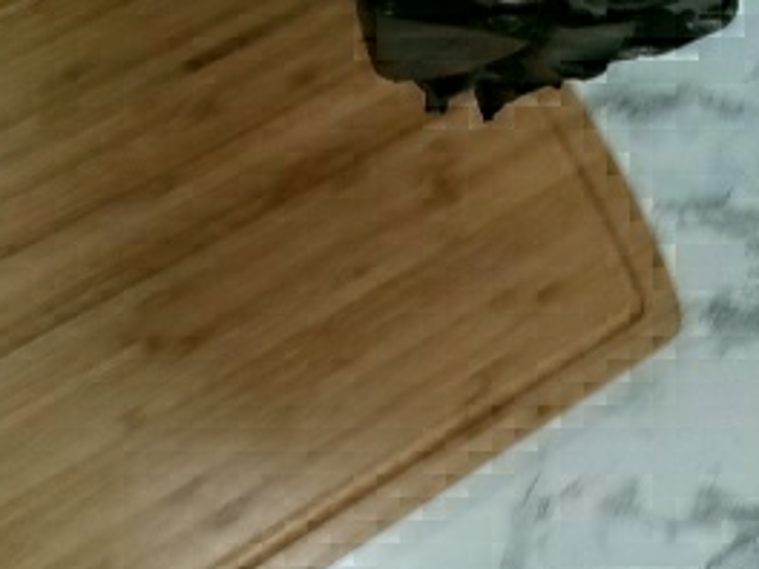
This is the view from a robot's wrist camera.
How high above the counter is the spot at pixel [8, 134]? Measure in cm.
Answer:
1.6 centimetres
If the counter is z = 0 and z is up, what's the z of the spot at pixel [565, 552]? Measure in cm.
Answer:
0.0 centimetres
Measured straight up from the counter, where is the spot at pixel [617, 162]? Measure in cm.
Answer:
1.7 centimetres
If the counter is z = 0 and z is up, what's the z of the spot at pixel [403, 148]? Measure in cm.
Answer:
1.7 centimetres
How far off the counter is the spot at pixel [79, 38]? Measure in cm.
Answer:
1.7 centimetres
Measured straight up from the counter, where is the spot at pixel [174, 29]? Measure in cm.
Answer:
1.8 centimetres
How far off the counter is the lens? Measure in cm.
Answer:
37.8 centimetres
